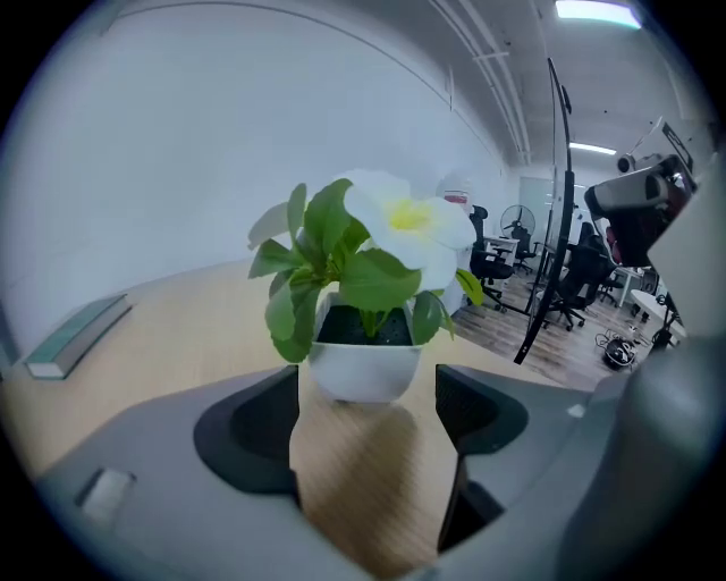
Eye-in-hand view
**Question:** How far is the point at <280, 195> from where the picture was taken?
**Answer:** 62.2 cm

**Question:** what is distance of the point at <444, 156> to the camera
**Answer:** 123.1 cm

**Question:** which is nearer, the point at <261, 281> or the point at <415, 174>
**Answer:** the point at <261, 281>

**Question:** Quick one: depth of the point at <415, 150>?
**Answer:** 100.5 cm

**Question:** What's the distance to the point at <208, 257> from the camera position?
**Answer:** 51.3 cm

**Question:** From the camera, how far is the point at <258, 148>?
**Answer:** 49.4 cm

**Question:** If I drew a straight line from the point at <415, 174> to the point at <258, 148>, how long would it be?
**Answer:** 101.6 cm

